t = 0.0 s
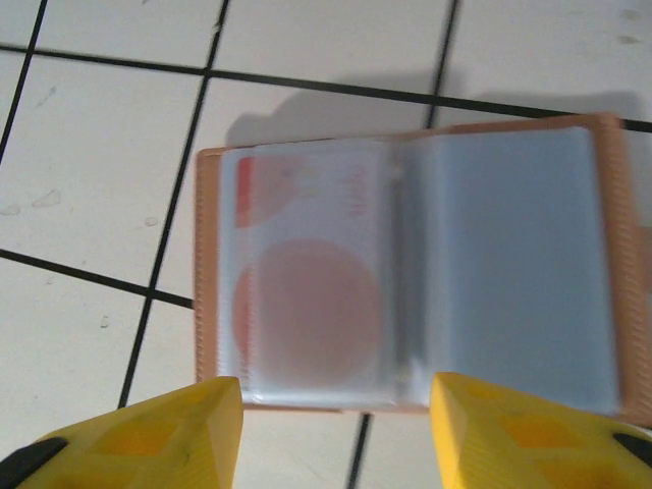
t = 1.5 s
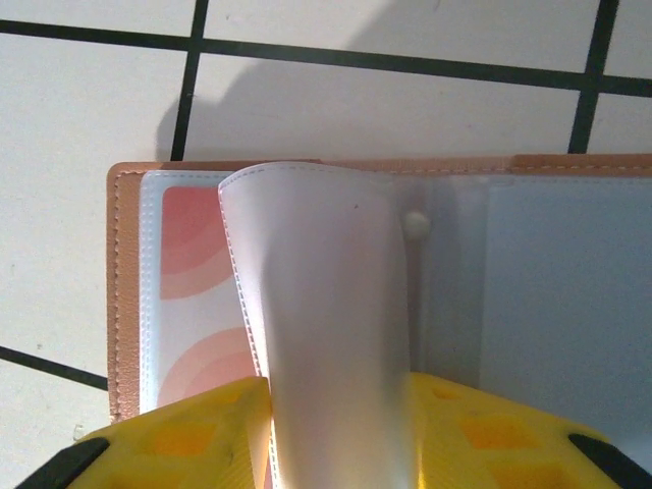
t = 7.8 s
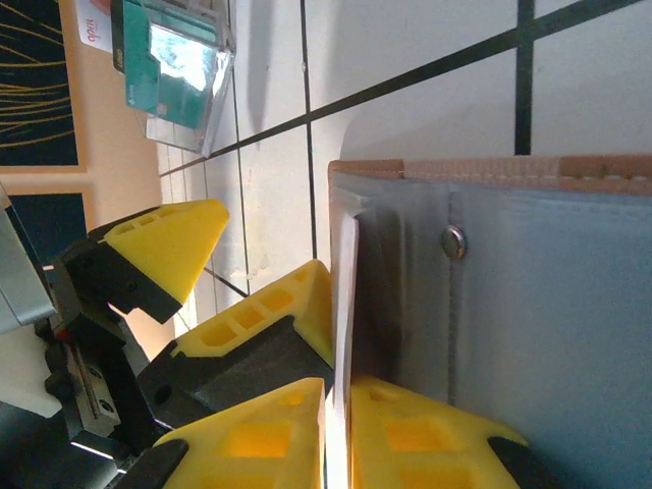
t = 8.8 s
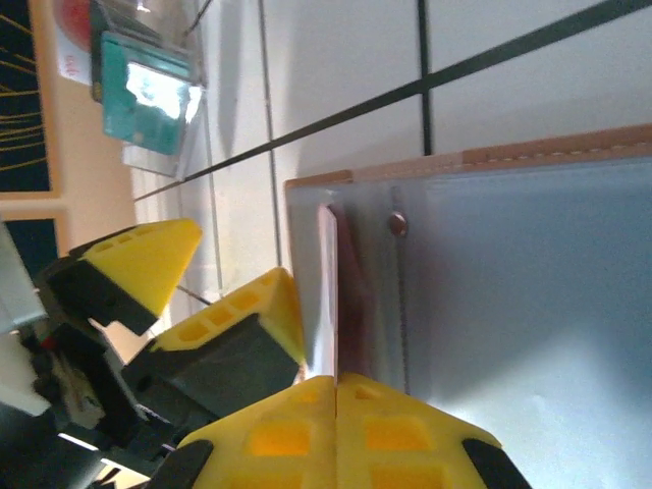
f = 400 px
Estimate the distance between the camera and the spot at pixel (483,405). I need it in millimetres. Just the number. 96
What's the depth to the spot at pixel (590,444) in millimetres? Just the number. 78
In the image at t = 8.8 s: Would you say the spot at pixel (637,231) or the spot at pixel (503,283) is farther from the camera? spot at pixel (503,283)
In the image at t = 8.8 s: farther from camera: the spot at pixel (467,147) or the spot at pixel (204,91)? spot at pixel (204,91)
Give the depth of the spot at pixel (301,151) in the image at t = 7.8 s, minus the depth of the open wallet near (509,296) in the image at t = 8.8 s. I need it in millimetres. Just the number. 92
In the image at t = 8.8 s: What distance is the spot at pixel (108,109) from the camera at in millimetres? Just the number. 300
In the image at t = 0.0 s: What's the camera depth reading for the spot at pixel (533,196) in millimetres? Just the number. 141
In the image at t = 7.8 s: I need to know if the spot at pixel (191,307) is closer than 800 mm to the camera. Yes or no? yes
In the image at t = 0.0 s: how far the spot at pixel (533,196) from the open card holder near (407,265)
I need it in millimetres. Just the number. 50
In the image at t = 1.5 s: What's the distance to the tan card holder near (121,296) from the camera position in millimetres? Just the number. 116
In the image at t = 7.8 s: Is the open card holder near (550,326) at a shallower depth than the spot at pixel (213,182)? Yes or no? yes
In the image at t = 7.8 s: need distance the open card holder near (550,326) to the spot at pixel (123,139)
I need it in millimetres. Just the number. 709
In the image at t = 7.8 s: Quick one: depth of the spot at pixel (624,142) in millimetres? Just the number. 66
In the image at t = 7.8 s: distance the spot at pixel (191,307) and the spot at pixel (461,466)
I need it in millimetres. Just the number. 458
